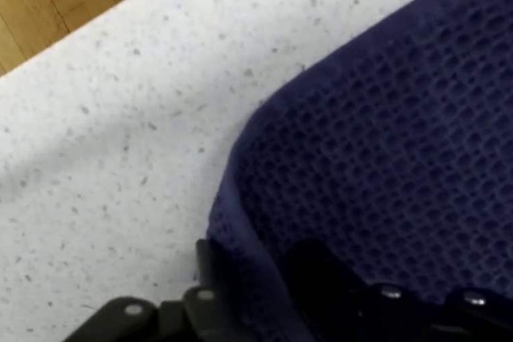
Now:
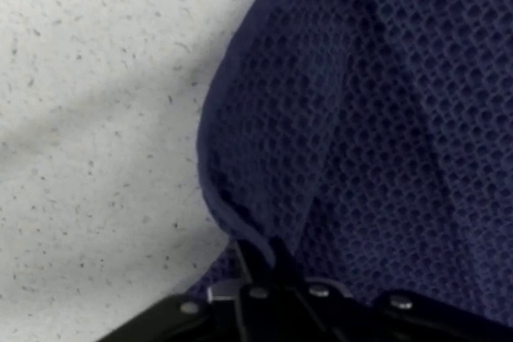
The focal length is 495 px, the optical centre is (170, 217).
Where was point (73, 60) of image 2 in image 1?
[195, 154]
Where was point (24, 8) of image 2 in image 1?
[139, 101]
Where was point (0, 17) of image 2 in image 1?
[111, 113]
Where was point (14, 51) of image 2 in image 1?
[126, 148]
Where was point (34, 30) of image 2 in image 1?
[150, 124]
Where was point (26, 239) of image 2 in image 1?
out of view
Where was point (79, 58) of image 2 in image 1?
[202, 151]
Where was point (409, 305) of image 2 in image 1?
on the gripper
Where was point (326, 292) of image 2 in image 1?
on the gripper
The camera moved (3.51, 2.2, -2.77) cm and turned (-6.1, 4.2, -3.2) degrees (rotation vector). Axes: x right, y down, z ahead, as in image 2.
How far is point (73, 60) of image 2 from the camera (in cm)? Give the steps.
In image 1: (195, 154)
Lens distortion: small
With the camera's turn undone = (195, 154) rotated by (6.1, -4.2, 3.2) degrees = (164, 100)
Parallax in x = 164 − 73 = 91 px
Pixels from centre = 164 − 170 = -6 px
Depth = (focal length × move right − pixels from centre × move ahead) / parallax = (495 × 3.51 − (-6) × (-2.77)) / 91 = (1737.45 − 16.62) / 91 = 1720.83 / 91 = 18.9 cm
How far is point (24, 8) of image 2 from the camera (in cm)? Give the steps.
In image 1: (139, 101)
Lens distortion: small
With the camera's turn undone = (139, 101) rotated by (6.1, -4.2, 3.2) degrees = (109, 40)
Parallax in x = 109 − 24 = 85 px
Pixels from centre = 109 − 170 = -61 px
Depth = (focal length × move right − pixels from centre × move ahead) / parallax = (495 × 3.51 − (-61) × (-2.77)) / 85 = (1737.45 − 168.97) / 85 = 1568.48 / 85 = 18.5 cm
